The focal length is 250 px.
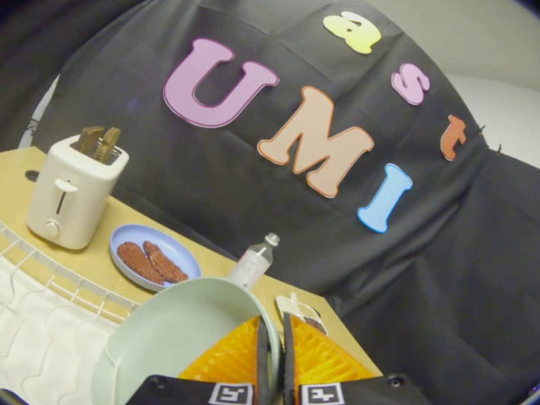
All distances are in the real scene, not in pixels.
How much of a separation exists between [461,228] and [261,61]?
1.28m

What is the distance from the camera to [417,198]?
101.3 cm

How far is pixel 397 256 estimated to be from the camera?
1024 mm

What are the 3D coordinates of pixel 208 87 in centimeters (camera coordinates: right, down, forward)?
(-19.8, -42.5, 70.0)

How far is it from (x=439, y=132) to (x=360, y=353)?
3.878 feet

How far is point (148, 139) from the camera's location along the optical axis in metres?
0.70

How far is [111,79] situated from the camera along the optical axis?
59.8 centimetres

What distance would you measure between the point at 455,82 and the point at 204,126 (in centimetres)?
288.7

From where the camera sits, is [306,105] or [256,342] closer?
[256,342]

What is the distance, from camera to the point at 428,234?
1.07 meters

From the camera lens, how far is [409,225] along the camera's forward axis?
99.6cm

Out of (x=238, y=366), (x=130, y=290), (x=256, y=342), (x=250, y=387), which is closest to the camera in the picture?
(x=250, y=387)

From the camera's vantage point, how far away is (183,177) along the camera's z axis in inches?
29.66

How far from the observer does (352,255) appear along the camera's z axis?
37.44 inches

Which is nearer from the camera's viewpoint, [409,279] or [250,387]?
[250,387]

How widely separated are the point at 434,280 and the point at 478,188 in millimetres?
697

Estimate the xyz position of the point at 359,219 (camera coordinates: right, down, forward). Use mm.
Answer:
(357, 73, 943)

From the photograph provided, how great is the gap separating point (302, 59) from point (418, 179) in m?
0.77

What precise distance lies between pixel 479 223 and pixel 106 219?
5.095 ft

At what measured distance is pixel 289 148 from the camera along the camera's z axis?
0.81 m

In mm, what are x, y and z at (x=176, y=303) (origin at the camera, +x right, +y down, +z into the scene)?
(-93, 112, 211)

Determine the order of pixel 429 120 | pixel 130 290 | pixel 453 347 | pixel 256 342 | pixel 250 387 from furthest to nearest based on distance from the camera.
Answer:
pixel 429 120, pixel 453 347, pixel 130 290, pixel 256 342, pixel 250 387

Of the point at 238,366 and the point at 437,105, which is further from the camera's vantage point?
the point at 437,105
